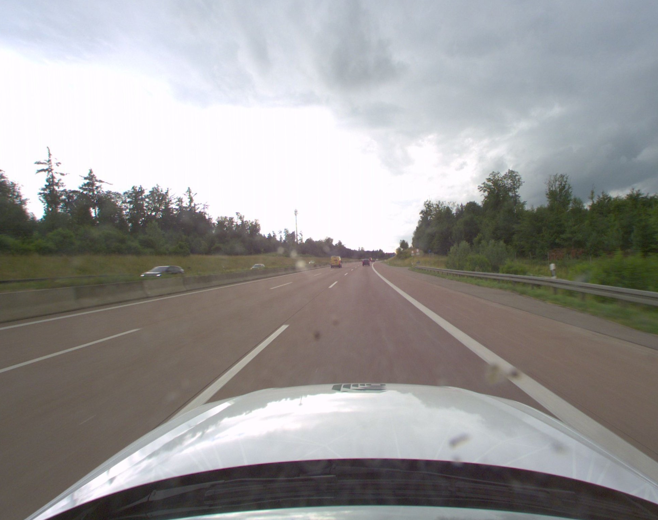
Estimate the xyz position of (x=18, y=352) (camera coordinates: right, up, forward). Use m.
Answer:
(-5.49, -1.62, 6.33)

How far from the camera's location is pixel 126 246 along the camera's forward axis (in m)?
58.0

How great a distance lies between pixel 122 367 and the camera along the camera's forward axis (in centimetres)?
513

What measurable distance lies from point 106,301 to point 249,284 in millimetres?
11170

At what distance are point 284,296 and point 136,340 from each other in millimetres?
8398

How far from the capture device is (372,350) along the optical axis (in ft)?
18.6

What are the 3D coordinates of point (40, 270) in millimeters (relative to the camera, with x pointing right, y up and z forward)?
(-29724, -1054, 36698)

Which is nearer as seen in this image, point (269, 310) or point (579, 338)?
point (579, 338)

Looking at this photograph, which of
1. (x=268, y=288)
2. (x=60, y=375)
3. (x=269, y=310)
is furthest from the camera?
(x=268, y=288)

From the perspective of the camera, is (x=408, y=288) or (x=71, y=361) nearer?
(x=71, y=361)

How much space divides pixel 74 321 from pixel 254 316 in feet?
16.4

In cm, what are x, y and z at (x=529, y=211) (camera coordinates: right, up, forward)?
(3947, 947, 6149)

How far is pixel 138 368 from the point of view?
514cm

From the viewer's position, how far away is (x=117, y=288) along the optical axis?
1450 cm

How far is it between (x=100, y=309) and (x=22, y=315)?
6.55ft

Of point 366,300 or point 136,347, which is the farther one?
point 366,300

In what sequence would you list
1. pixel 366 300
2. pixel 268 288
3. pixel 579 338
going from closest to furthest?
pixel 579 338 → pixel 366 300 → pixel 268 288

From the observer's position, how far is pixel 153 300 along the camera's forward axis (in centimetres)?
1485

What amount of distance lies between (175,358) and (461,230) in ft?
251

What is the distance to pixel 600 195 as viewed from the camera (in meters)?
61.3

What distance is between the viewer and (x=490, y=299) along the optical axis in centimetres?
1202

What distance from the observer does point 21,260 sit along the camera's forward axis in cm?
3805

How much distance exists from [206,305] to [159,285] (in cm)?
618
